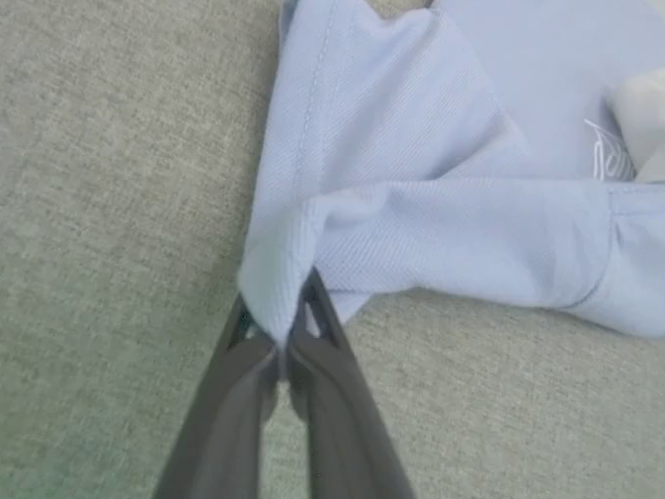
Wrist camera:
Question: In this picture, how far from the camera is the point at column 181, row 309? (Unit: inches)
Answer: I'd estimate 4.6 inches.

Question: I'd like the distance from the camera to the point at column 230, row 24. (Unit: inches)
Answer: Estimated at 5.7 inches.

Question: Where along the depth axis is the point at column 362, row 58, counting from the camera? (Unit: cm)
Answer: 15.6 centimeters, roughly.

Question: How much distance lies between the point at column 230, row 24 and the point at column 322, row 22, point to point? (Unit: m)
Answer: I'd say 0.028 meters.

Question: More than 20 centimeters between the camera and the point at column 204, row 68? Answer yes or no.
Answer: no

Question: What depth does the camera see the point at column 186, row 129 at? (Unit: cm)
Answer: About 12.7 centimeters.

